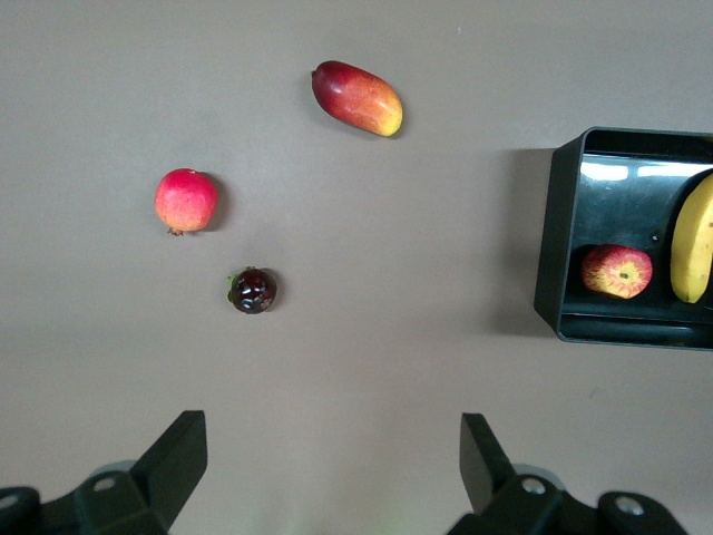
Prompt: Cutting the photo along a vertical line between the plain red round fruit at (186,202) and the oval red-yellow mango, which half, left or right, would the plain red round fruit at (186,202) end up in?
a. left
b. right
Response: a

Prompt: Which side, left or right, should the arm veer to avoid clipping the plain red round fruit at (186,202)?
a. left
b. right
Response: b

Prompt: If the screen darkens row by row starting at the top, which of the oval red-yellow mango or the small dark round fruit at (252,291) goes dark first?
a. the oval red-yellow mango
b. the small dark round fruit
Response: a

